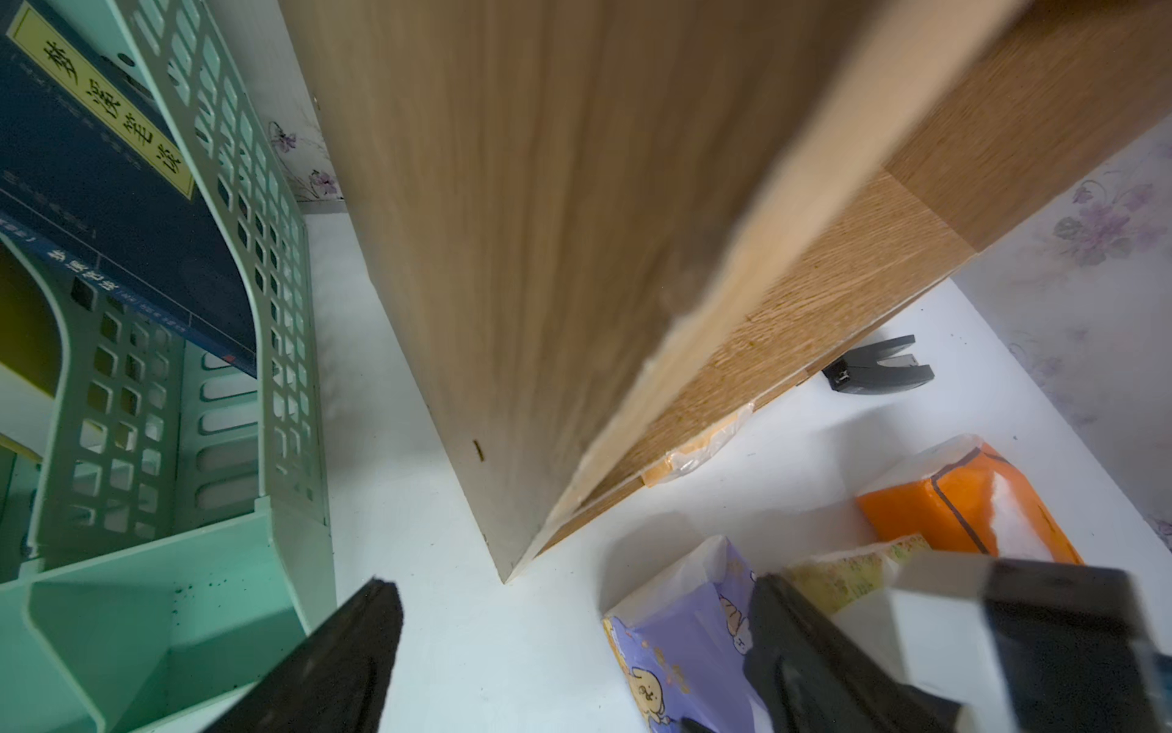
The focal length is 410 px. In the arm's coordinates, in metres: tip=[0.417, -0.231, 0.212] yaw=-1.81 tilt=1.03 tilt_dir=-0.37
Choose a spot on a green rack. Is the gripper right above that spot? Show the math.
Green rack: pixel (168, 558)
Going straight down, the gripper lands at: (515, 614)
Offset right in the image ≈ -0.169 m
Offset up in the image ≈ 0.019 m
Image right, in the arm's axes = (cos(yaw), sin(yaw)) = (cos(-1.81), sin(-1.81)) = (-0.237, -0.972)
Image up, in the arm's axes = (-sin(yaw), cos(yaw)) = (0.972, -0.237)
Move = offset right × image right + offset up × image up = -0.169 × (-0.237, -0.972) + 0.019 × (0.972, -0.237) = (0.059, 0.160) m
Goal = tip + move = (0.417, -0.231) + (0.059, 0.160) = (0.476, -0.071) m
Length of the move = √(0.059² + 0.160²) = 0.171 m
Lined up (within 0.02 m)? 0.171 ≥ 0.02, so no
